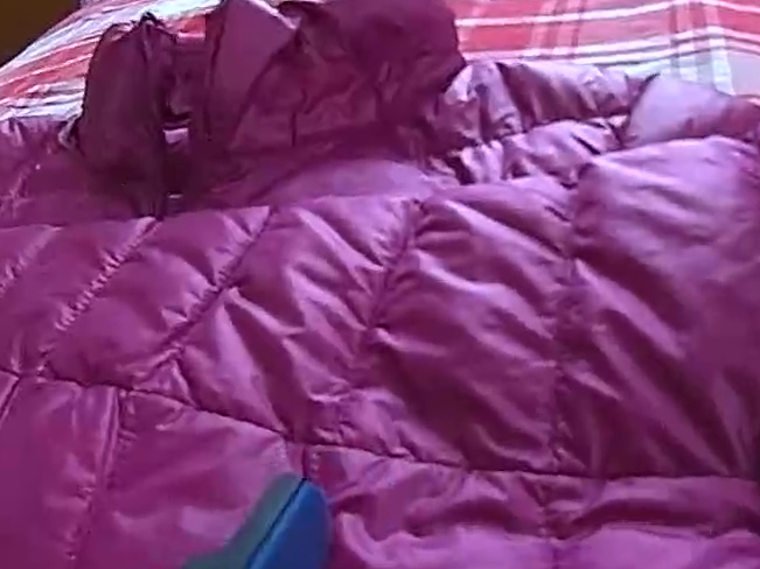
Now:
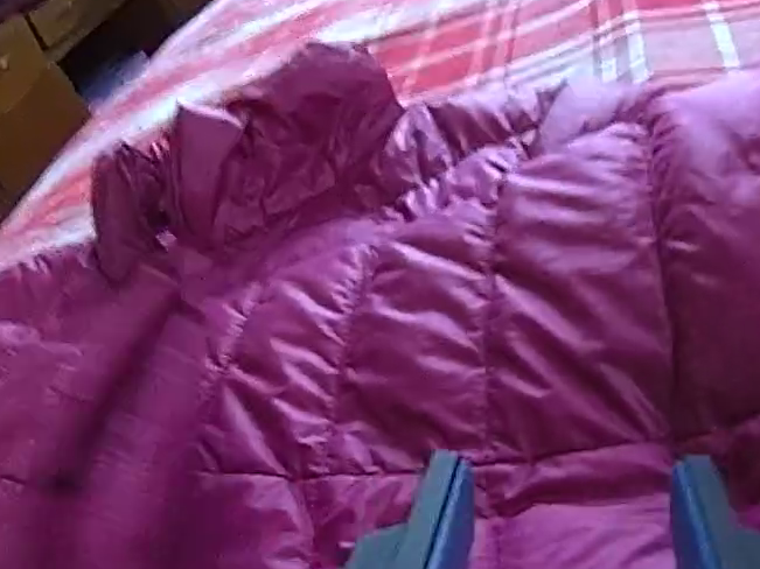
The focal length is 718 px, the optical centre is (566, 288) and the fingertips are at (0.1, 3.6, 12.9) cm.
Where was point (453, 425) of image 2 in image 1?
[511, 418]
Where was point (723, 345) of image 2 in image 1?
out of view
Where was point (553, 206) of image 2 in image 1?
[655, 199]
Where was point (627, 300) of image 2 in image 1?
[736, 313]
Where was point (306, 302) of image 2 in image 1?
[335, 241]
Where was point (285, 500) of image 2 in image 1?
[282, 463]
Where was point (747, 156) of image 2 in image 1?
out of view
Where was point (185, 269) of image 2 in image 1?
[186, 172]
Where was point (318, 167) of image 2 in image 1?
[362, 97]
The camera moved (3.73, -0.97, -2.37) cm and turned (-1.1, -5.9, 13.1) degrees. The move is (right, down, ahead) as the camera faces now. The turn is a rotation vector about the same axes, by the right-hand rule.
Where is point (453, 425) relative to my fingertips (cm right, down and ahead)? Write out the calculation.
Same point in image 1: (511, 418)
Lens distortion: small
With the camera's turn undone = (511, 418) rotated by (1.1, 5.9, -13.1) degrees = (614, 404)
Disparity in x = 614 − 453 = 161 px
Pixels from centre = 614 − 566 = 48 px
Depth = (focal length × move right − pixels from centre × move ahead) / disparity = (718 × 3.73 − 48 × (-2.37)) / 161 = (2678.14 − (-113.76)) / 161 = 2791.9 / 161 = 17.3 cm
Right of the camera = (x − centre x) × depth / focal length = (453 − 566) × 17.3 / 718 = -2.7 cm
Down from the camera = (y − centre y) × depth / focal length = (425 − 288) × 17.3 / 718 = 3.3 cm
From the fingertips = (right, down, depth) − fingertips = (-2.7, 3.3, 17.3) − (0.1, 3.6, 12.9) = (-2.8, -0.3, 4.4) cm
Is that point where the fingertips would close? no
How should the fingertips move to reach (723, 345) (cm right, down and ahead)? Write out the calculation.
Same point in image 1: out of view, so can't triangulate
Depth ≈ 15.2 cm
Right of the camera = (x − centre x) × depth / focal length = (723 − 566) × 15.2 / 718 = 3.3 cm
Down from the camera = (y − centre y) × depth / focal length = (345 − 288) × 15.2 / 718 = 1.2 cm
From the fingertips = (right, down, depth) − fingertips = (3.3, 1.2, 15.2) − (0.1, 3.6, 12.9) = (3.2, -2.4, 2.3) cm
Is that point where the fingertips would close? no
